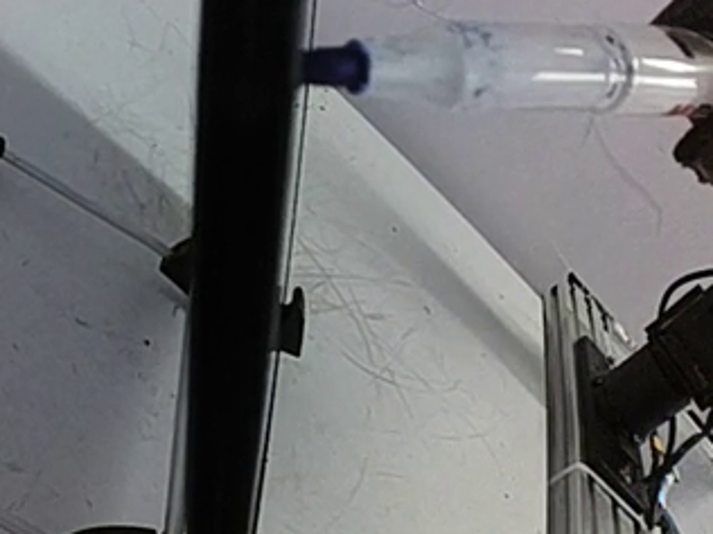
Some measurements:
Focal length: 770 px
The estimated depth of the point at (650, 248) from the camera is 74.1 centimetres.
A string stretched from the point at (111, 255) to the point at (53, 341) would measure 6.6 centimetres.
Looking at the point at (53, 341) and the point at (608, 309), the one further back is the point at (608, 309).
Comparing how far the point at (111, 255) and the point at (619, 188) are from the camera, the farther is the point at (619, 188).
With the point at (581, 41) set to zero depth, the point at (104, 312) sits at 22.2 centimetres.
